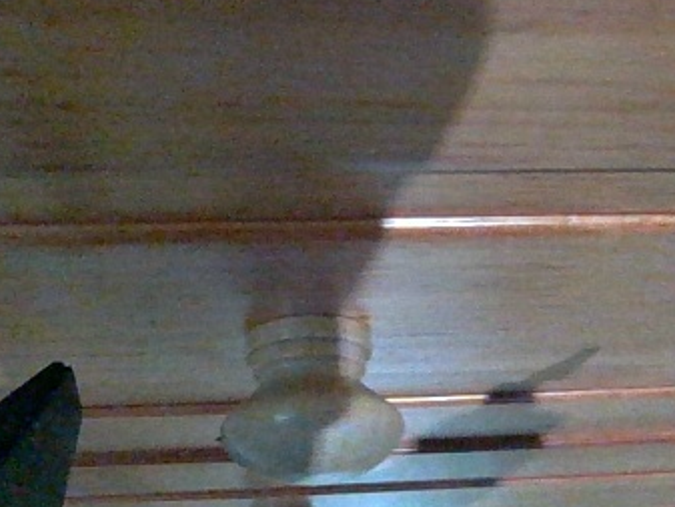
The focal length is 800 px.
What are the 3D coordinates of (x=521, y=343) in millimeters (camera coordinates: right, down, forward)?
(29, 14, 125)

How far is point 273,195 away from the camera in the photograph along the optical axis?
0.081 m

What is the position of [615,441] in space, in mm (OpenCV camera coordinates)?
(68, 46, 197)

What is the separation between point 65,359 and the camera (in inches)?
4.58

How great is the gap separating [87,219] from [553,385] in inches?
3.87

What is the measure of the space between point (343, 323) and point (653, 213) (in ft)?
0.140

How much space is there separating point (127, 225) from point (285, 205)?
17mm

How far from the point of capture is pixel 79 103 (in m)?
0.064

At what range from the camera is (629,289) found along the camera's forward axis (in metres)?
0.108

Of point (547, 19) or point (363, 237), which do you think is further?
point (363, 237)

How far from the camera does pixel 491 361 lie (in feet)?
0.438

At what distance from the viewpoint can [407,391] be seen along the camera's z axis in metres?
0.147

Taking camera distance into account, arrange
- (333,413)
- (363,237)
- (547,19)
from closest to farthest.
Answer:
(547,19)
(363,237)
(333,413)

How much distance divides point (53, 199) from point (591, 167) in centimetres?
5.3

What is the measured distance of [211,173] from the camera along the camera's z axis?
0.076 metres

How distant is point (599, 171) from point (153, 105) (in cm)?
4.4

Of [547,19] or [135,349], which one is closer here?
[547,19]

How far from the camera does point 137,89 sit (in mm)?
63

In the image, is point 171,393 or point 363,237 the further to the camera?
point 171,393

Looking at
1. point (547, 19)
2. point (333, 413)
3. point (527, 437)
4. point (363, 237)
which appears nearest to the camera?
point (547, 19)

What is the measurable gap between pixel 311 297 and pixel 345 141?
3.6 cm

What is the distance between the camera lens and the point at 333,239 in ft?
0.294

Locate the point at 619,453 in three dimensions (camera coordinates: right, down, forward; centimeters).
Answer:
(7.3, 5.2, 20.9)
